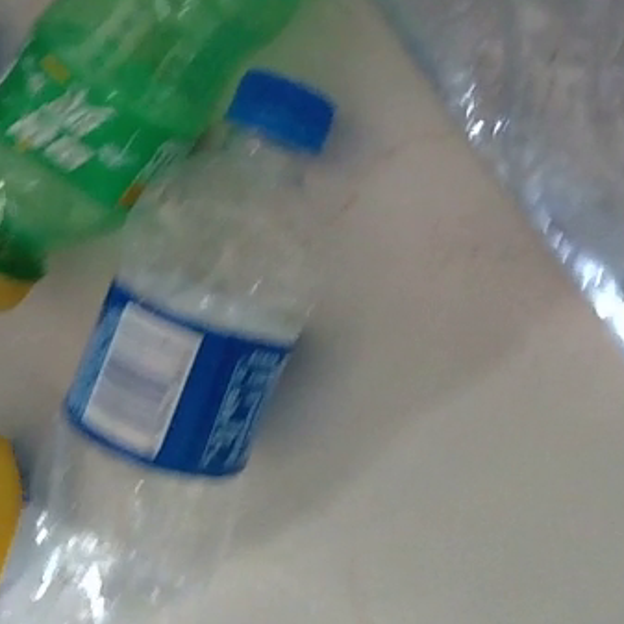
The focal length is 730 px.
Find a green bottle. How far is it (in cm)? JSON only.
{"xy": [126, 65], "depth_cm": 20.8}
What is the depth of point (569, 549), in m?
0.197
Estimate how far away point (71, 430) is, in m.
0.199
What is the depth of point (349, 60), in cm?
23.7
